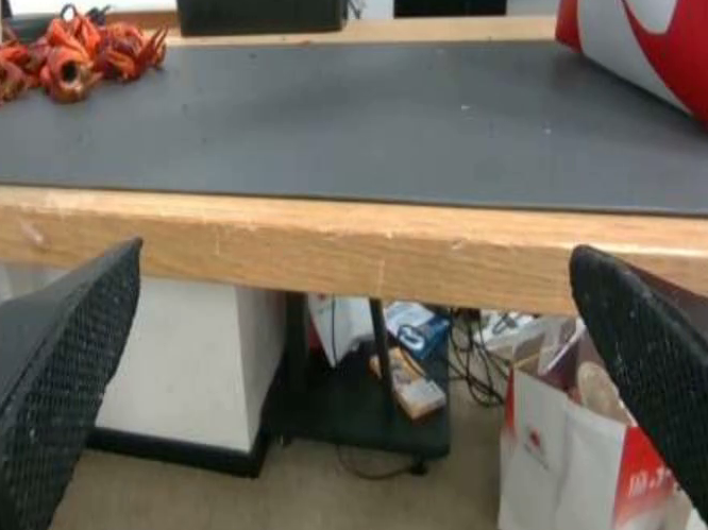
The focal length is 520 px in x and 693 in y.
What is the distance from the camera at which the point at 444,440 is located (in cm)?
117.2

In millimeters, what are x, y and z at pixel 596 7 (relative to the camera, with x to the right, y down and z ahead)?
(179, -143, 393)

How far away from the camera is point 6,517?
0.235 ft

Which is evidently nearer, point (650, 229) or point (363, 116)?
point (650, 229)

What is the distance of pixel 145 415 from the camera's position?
1.178 meters

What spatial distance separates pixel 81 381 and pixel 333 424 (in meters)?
1.134

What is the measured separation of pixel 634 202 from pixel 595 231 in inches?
1.14

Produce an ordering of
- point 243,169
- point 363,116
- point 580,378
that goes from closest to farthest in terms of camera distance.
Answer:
1. point 243,169
2. point 363,116
3. point 580,378

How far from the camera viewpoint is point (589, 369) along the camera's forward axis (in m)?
1.029

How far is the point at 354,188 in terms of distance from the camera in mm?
229

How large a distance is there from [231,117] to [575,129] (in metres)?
0.206

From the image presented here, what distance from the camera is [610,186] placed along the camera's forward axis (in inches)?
8.90

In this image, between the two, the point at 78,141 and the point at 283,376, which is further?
the point at 283,376

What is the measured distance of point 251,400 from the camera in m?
1.152

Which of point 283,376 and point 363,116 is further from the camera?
point 283,376

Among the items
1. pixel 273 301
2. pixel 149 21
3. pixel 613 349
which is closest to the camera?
pixel 613 349

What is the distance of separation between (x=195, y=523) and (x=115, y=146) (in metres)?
0.943

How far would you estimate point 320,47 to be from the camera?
0.565 m

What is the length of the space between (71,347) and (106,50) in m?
0.392

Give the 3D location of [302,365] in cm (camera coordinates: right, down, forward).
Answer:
(-12.2, 17.8, 121.7)

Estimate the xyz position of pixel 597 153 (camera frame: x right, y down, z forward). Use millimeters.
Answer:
(118, -41, 260)

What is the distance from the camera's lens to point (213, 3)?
0.681 m

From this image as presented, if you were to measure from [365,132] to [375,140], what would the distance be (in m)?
0.018
